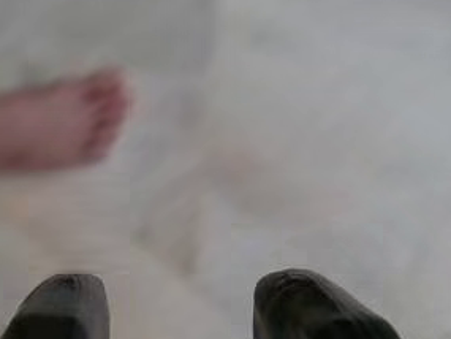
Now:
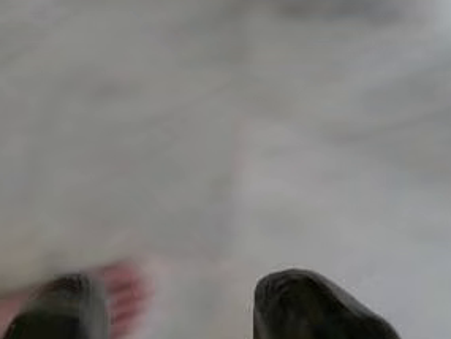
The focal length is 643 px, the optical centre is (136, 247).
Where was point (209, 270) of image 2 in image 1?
[185, 81]
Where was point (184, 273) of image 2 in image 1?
[161, 85]
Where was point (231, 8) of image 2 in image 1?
out of view
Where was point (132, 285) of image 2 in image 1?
[109, 96]
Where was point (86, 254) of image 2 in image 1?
[65, 73]
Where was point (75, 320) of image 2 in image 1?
on the gripper
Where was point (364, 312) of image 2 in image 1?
on the gripper
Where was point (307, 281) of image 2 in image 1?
on the gripper
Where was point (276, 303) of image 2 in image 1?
on the gripper
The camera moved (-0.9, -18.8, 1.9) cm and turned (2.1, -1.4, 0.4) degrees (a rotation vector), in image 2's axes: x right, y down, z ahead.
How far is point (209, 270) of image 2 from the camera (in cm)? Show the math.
Same point in image 1: (185, 81)
Lens distortion: small
With the camera's turn undone = (185, 81) rotated by (-2.1, 1.4, -0.4) degrees = (199, 105)
Parallax in y = 105 - 270 = -165 px
Pixels from centre = 105 - 247 = -142 px
Depth = (focal length × move down - pixels from centre × move ahead) / parallax = (643 × (-18.8) - (-142) × 1.9) / (-165) = (-12088.4 - (-269.8)) / (-165) = -11818.6 / (-165) = 71.6 cm
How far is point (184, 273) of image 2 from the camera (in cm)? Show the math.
Same point in image 1: (161, 85)
Lens distortion: small
With the camera's turn undone = (161, 85) rotated by (-2.1, 1.4, -0.4) degrees = (175, 109)
Parallax in y = 109 - 273 = -164 px
Pixels from centre = 109 - 247 = -138 px
Depth = (focal length × move down - pixels from centre × move ahead) / parallax = (643 × (-18.8) - (-138) × 1.9) / (-164) = (-12088.4 - (-262.2)) / (-164) = -11826.2 / (-164) = 72.1 cm
